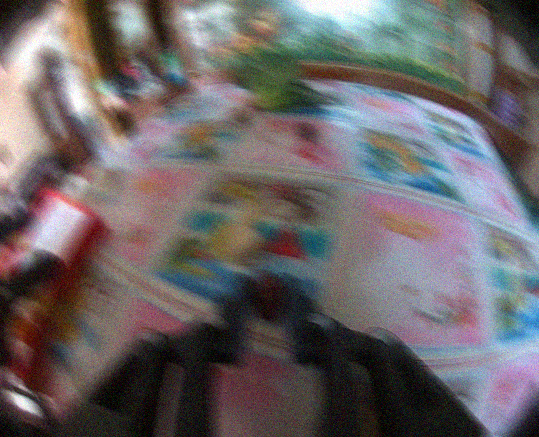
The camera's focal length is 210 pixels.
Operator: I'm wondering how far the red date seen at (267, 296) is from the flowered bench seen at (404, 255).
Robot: 10.4 cm
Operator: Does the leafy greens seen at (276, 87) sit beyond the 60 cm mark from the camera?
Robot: no
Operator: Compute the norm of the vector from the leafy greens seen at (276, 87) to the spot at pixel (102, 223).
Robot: 31.8 cm
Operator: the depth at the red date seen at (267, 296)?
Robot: 11.0 cm
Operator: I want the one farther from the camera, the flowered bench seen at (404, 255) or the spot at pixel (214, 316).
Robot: the flowered bench seen at (404, 255)
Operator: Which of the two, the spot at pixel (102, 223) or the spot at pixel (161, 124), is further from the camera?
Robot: the spot at pixel (161, 124)
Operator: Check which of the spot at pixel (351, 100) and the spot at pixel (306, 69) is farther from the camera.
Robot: the spot at pixel (306, 69)
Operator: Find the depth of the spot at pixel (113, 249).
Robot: 17.1 cm
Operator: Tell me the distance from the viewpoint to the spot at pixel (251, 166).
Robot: 21.7 cm
